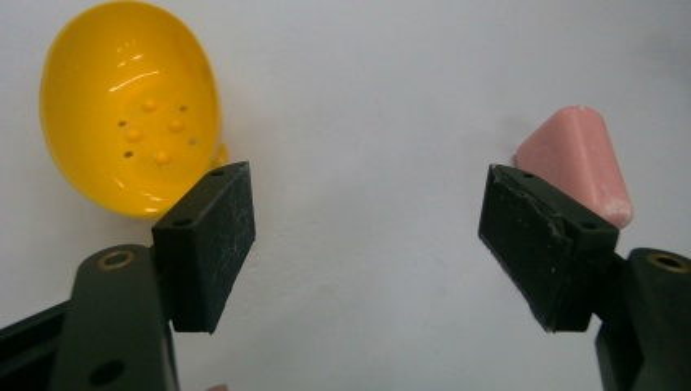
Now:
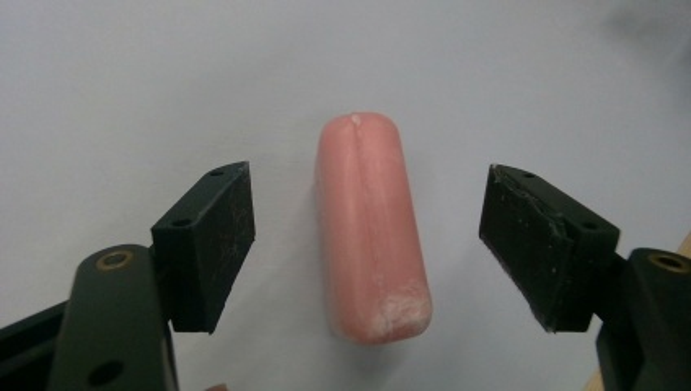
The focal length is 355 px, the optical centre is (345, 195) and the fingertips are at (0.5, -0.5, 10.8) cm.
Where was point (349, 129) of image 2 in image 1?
[576, 115]
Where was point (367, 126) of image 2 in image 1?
[586, 115]
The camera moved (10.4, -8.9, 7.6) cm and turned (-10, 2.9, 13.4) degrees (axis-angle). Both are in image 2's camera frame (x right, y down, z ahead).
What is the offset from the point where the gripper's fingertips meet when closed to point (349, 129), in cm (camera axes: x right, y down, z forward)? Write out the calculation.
Same point in image 1: (576, 115)
Lens distortion: small
With the camera's turn undone = (576, 115) rotated by (10, -2.9, -13.4) degrees = (533, -2)
Disparity in x = 533 - 349 = 184 px
Pixels from centre = 533 - 345 = 188 px
Depth = (focal length * move right - pixels from centre * move ahead) / disparity = (355 * 10.4 - 188 * 7.6) / 184 = (3692 - 1428.8) / 184 = 2263.2 / 184 = 12.3 cm
Right of the camera = (x - centre x) * depth / focal length = (349 - 345) * 12.3 / 355 = 0.1 cm
Down from the camera = (y - centre y) * depth / focal length = (129 - 195) * 12.3 / 355 = -2.3 cm
From the fingertips = (right, down, depth) - fingertips = (0.1, -2.3, 12.3) - (0.5, -0.5, 10.8) = (-0.4, -1.8, 1.5) cm
Would the fingertips close on that exact spot? no
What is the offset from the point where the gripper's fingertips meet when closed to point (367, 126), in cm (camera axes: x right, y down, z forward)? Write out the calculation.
Same point in image 1: (586, 115)
Lens distortion: small
With the camera's turn undone = (586, 115) rotated by (10, -2.9, -13.4) degrees = (543, -4)
Disparity in x = 543 - 367 = 176 px
Pixels from centre = 543 - 345 = 198 px
Depth = (focal length * move right - pixels from centre * move ahead) / disparity = (355 * 10.4 - 198 * 7.6) / 176 = (3692 - 1504.8) / 176 = 2187.2 / 176 = 12.4 cm
Right of the camera = (x - centre x) * depth / focal length = (367 - 345) * 12.4 / 355 = 0.8 cm
Down from the camera = (y - centre y) * depth / focal length = (126 - 195) * 12.4 / 355 = -2.4 cm
From the fingertips = (right, down, depth) - fingertips = (0.8, -2.4, 12.4) - (0.5, -0.5, 10.8) = (0.3, -1.9, 1.6) cm
Would the fingertips close on that exact spot? no
